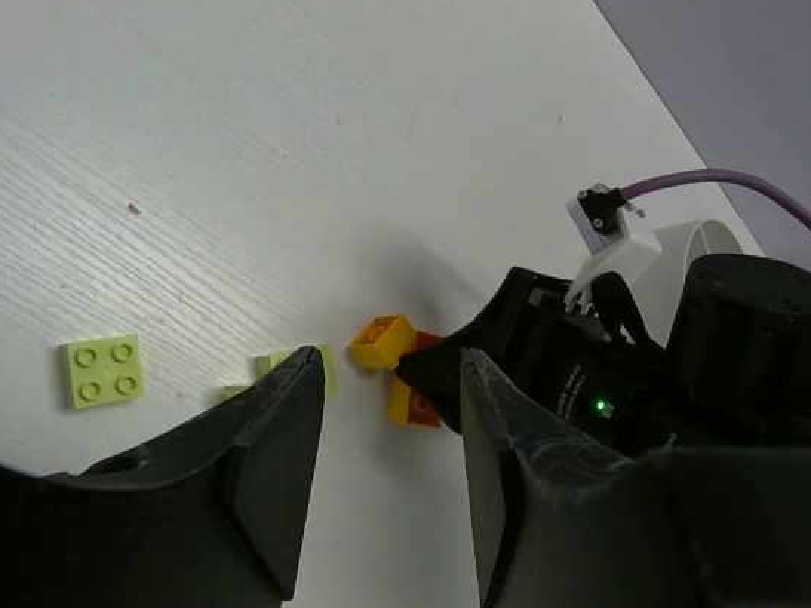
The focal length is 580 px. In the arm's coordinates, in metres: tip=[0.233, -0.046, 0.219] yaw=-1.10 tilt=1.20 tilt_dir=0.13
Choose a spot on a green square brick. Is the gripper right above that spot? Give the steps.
Green square brick: at (104, 368)
Spot straight below the gripper: (144, 383)
Error right in the image ≈ -0.025 m
Error up in the image ≈ 0.006 m
Image right, in the arm's axes = (cos(yaw), sin(yaw)) = (cos(-1.10), sin(-1.10)) = (0.454, -0.891)
Image up, in the arm's axes = (-sin(yaw), cos(yaw)) = (0.891, 0.454)
Move = error right * image right + error up * image up = -0.025 * (0.454, -0.891) + 0.006 * (0.891, 0.454) = (-0.006, 0.025) m
New position = tip + move = (0.233, -0.046) + (-0.006, 0.025) = (0.227, -0.021) m
Length of the move = sqrt((-0.006)^2 + 0.025^2) = 0.026 m
Lined up (within 0.02 m)? 0.026 >= 0.02, so no
